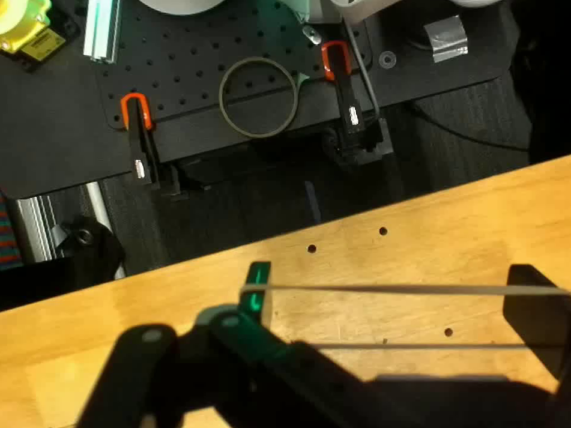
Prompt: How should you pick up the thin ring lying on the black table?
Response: Grip its rim gently and lift it slowly so it doesn't snag on the nearby clamps.

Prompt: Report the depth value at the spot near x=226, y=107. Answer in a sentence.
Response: From where the picture was taken, the spot near x=226, y=107 is about 481 millimeters away.

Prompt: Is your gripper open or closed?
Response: Open, with fingers spread apart

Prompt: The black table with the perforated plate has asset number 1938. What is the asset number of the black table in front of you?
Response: The black table's asset number is 1938.

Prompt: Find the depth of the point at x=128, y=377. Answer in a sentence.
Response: Judging by eye, the point at x=128, y=377 is 91 millimeters from the camera.

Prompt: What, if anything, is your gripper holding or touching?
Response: A thin, stretched band

